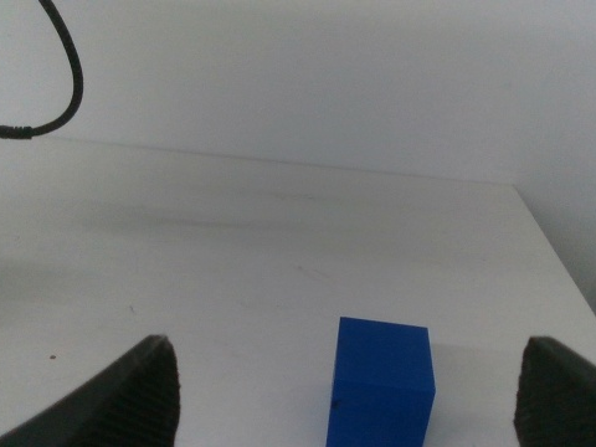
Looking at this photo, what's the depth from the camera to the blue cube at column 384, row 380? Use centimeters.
Looks like 26.3 centimeters.
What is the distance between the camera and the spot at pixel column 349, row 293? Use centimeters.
About 41.8 centimeters.
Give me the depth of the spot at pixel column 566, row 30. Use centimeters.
I'd estimate 56.7 centimeters.
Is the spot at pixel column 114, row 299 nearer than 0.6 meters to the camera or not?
yep
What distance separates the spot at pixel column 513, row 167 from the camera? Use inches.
About 25.1 inches.
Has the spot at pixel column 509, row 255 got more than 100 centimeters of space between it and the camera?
nope
